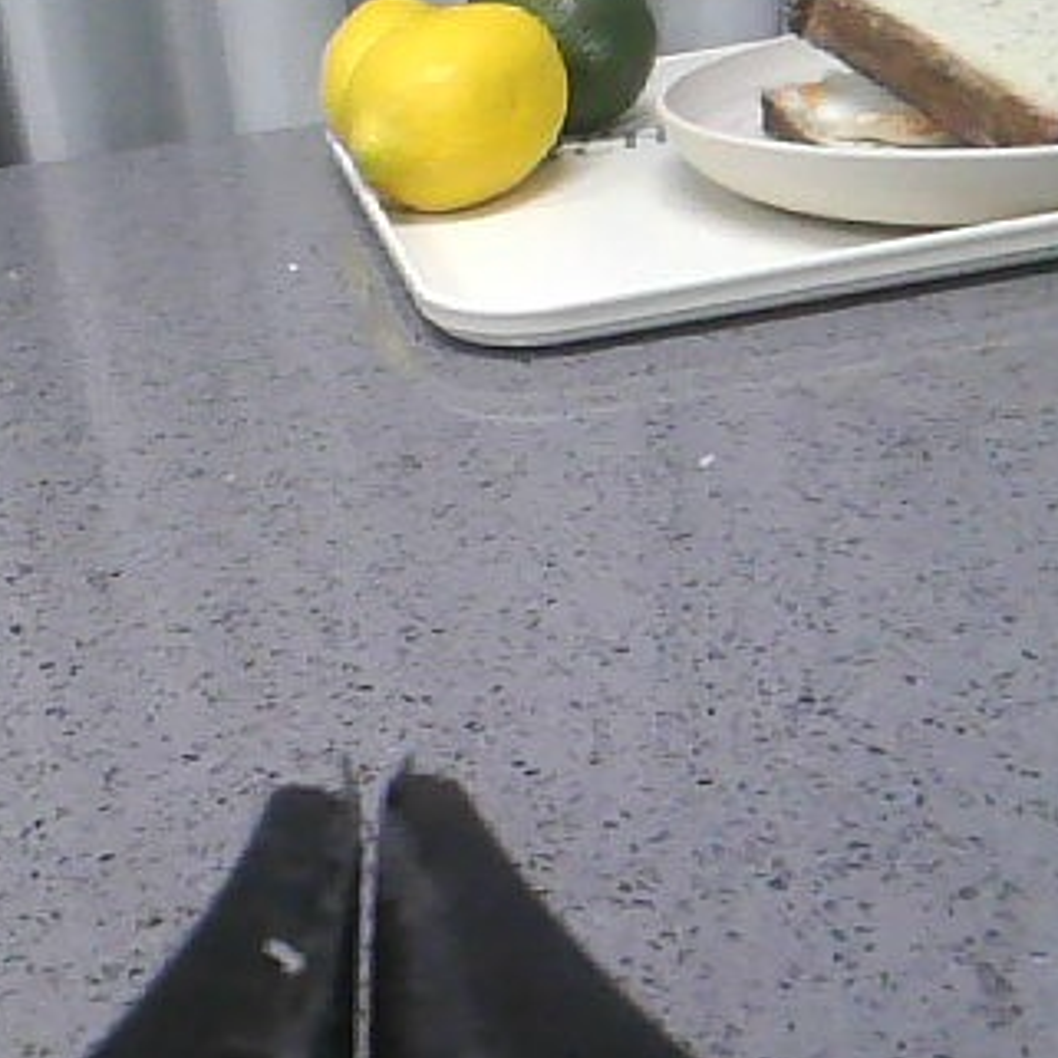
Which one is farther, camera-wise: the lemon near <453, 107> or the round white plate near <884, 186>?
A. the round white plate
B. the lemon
B
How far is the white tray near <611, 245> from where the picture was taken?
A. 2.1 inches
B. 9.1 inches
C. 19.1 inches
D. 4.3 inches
C
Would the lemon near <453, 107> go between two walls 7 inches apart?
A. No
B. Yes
B
